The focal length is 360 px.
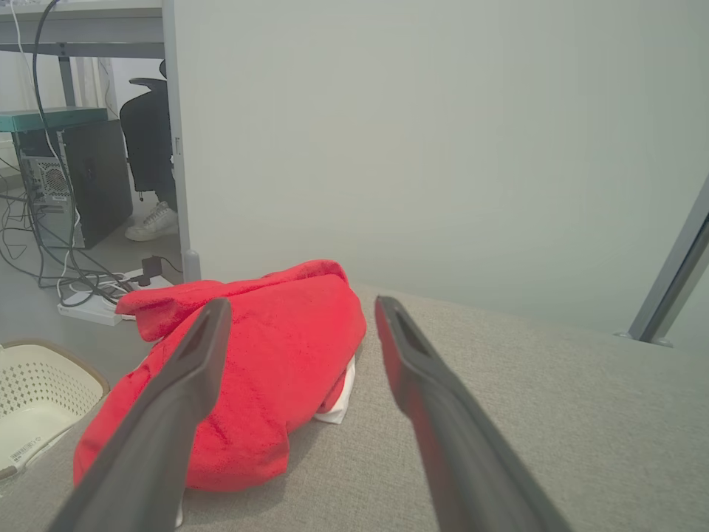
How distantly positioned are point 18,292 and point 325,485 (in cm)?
135.5

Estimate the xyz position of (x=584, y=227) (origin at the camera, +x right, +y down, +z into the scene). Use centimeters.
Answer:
(41.0, -6.8, 70.0)

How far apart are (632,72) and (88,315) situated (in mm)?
1342

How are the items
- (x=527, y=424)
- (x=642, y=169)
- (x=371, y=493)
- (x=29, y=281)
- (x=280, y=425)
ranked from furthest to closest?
(x=29, y=281), (x=642, y=169), (x=527, y=424), (x=371, y=493), (x=280, y=425)

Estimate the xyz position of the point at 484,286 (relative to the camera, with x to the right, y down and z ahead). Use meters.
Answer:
(0.261, 0.042, 0.774)

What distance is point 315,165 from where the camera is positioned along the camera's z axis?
0.740 m

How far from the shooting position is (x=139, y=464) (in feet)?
0.182

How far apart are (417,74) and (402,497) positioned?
0.642 metres

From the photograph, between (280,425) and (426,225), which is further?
(426,225)

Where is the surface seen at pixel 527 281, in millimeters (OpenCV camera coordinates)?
(337, 30, 755)

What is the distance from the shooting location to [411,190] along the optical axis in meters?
0.729

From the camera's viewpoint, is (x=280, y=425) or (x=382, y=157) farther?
(x=382, y=157)

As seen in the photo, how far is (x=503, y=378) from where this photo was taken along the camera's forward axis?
0.356m

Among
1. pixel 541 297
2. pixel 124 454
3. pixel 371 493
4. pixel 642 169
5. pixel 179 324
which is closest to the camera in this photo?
pixel 124 454

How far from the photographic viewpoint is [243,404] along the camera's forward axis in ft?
0.694

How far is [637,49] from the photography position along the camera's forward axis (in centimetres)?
59.1

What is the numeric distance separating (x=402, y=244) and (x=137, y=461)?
733mm

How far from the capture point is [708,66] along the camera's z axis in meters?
0.581

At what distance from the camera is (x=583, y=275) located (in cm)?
73.1

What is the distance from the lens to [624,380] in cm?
38.1

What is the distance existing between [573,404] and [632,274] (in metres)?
0.505

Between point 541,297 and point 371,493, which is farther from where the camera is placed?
point 541,297

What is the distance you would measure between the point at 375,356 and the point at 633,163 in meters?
0.582
